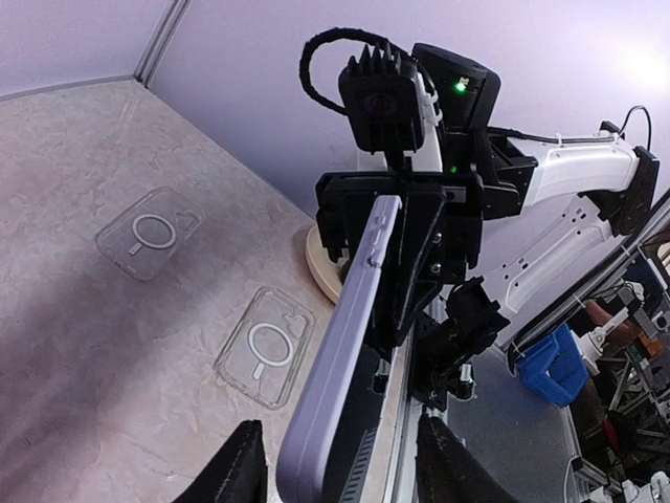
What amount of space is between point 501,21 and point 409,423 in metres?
0.640

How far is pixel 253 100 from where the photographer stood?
0.665 metres

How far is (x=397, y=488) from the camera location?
34.4 centimetres

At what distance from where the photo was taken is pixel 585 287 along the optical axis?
0.643 metres

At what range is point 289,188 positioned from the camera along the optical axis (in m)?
0.725

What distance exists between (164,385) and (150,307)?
8.3cm

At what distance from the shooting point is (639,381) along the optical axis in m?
2.641

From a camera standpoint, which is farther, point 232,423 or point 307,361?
point 307,361

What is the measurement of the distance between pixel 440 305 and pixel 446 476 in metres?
0.684

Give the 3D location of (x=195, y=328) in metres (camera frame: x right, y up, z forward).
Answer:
(-0.141, -0.076, 0.348)

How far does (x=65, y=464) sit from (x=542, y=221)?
77.6 cm

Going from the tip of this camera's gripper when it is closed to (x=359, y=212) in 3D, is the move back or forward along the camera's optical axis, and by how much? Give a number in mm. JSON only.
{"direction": "forward", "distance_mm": 103}

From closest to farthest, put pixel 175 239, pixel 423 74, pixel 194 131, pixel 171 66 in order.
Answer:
pixel 423 74 → pixel 175 239 → pixel 194 131 → pixel 171 66

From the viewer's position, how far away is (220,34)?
0.621 metres

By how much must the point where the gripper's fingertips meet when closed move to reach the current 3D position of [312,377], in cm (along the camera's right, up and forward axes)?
(-0.8, 1.7, 0.1)

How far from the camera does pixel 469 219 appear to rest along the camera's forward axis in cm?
20.6

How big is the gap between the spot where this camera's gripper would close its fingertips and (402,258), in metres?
0.096

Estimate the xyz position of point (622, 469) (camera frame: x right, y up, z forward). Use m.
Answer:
(2.265, -1.721, 1.939)

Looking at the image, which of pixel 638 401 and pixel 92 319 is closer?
pixel 92 319

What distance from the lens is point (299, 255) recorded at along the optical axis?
553 millimetres

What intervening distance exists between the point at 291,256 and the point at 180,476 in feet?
1.153

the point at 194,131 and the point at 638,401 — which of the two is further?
the point at 638,401

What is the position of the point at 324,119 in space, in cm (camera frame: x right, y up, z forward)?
(-2.3, 24.3, 65.2)

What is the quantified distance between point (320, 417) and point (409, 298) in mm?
90

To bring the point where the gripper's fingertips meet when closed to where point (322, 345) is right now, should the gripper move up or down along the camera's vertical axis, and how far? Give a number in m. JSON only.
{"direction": "up", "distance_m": 0.024}

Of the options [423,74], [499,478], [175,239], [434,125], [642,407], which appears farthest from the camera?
[642,407]

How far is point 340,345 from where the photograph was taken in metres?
0.104
